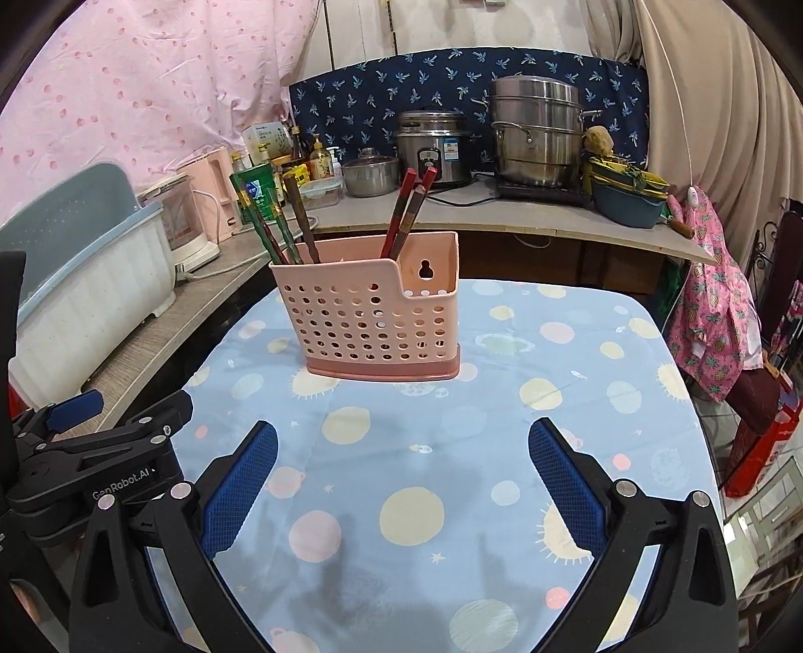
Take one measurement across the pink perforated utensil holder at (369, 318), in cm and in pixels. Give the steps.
Physical size ≈ 15.9 cm
Opposite edges: (363, 236), (368, 380)
Size in pixels = √((368 - 363)² + (380 - 236)²) = 144 px
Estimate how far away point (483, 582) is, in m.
0.171
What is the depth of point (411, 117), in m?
0.772
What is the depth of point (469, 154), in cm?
86.5
